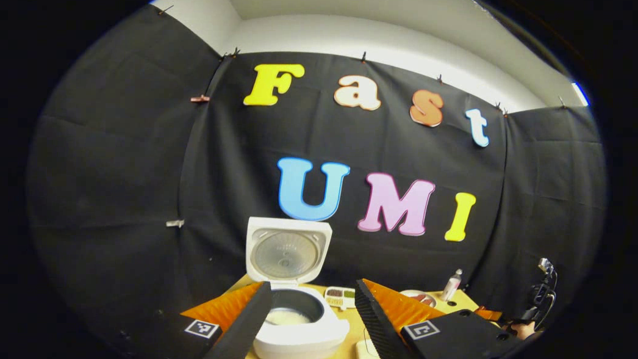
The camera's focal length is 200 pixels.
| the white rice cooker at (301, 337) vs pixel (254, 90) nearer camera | The white rice cooker at (301, 337) |
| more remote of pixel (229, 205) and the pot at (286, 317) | Pixel (229, 205) |
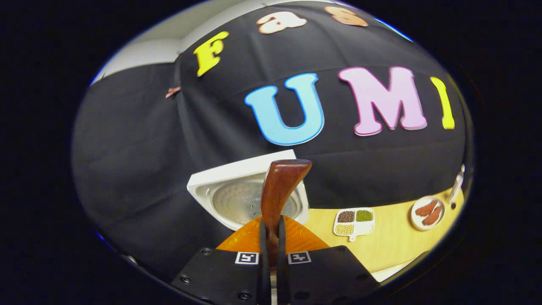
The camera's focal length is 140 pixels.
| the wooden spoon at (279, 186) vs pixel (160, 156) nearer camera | The wooden spoon at (279, 186) |
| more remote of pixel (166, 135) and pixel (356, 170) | Pixel (166, 135) |
